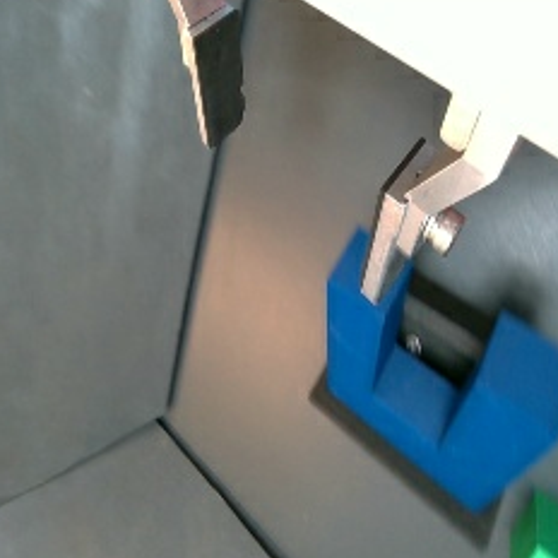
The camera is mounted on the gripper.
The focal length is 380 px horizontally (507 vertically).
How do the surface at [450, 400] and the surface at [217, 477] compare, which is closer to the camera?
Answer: the surface at [450, 400]
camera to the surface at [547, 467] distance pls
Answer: 22.2 centimetres
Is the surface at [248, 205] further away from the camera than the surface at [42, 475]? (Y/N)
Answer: N
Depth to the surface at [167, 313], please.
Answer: 35.7 centimetres
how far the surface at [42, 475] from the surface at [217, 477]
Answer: 19.2 centimetres
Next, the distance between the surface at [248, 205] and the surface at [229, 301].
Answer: 6.9 centimetres
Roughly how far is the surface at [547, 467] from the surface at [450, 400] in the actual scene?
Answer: 7.0 centimetres
